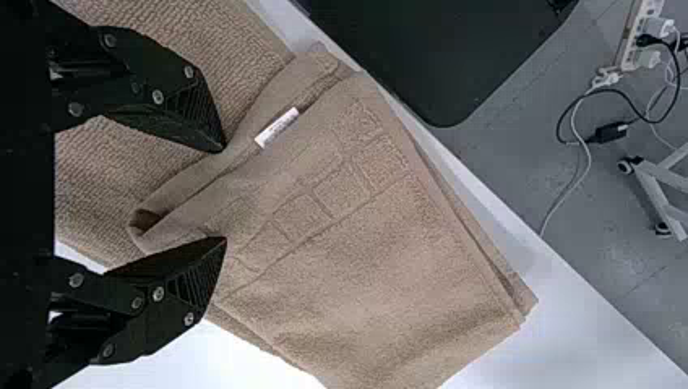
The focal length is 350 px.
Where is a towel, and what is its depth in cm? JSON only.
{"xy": [378, 292], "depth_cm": 26.0}
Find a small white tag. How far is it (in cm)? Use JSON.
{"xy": [276, 128], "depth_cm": 19.4}
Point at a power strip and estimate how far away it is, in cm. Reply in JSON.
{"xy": [627, 54], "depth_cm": 105.1}
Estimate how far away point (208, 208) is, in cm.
19.8
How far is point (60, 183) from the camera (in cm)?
18.8
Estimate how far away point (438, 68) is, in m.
0.659
